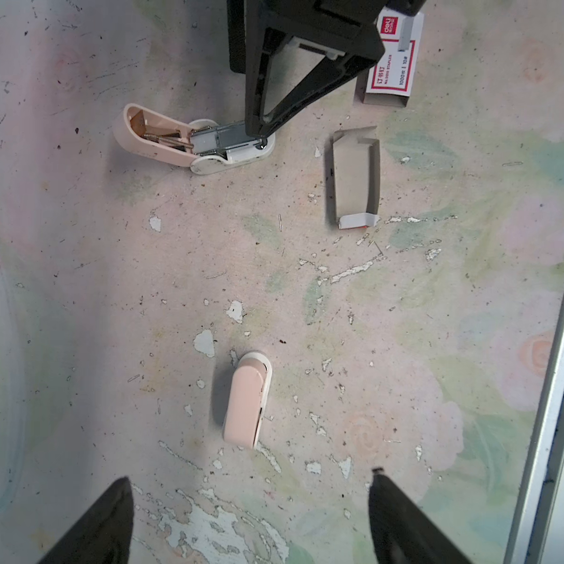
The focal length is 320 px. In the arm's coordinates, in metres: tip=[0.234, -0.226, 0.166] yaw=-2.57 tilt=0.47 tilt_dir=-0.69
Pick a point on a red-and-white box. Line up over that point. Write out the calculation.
Red-and-white box: pixel (393, 59)
Going straight down, the gripper lands at: (277, 371)
Offset right in the image ≈ 0.083 m
Offset up in the image ≈ 0.206 m
Image right, in the arm's axes = (cos(yaw), sin(yaw)) = (cos(-2.57), sin(-2.57)) = (-0.841, -0.541)
Image up, in the arm's axes = (-sin(yaw), cos(yaw)) = (0.541, -0.841)
Move = offset right · image right + offset up · image up = 0.083 · (-0.841, -0.541) + 0.206 · (0.541, -0.841) = (0.042, -0.218) m
Target = tip + move = (0.234, -0.226) + (0.042, -0.218) = (0.276, -0.444) m
Distance to move = √(0.042² + (-0.218)²) = 0.222 m
Lined up before the move (within 0.02 m)? 0.222 ≥ 0.02, so no
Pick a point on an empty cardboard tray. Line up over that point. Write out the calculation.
Empty cardboard tray: pixel (356, 177)
Going straight down, the gripper lands at: (277, 371)
Offset right in the image ≈ 0.060 m
Offset up in the image ≈ 0.138 m
Image right, in the arm's axes = (cos(yaw), sin(yaw)) = (cos(-2.57), sin(-2.57)) = (-0.841, -0.541)
Image up, in the arm's axes = (-sin(yaw), cos(yaw)) = (0.541, -0.841)
Move = offset right · image right + offset up · image up = 0.060 · (-0.841, -0.541) + 0.138 · (0.541, -0.841) = (0.024, -0.149) m
Target = tip + move = (0.234, -0.226) + (0.024, -0.149) = (0.258, -0.375) m
Distance to move = √(0.024² + (-0.149)²) = 0.151 m
Lined up before the move (within 0.02 m)? 0.151 ≥ 0.02, so no
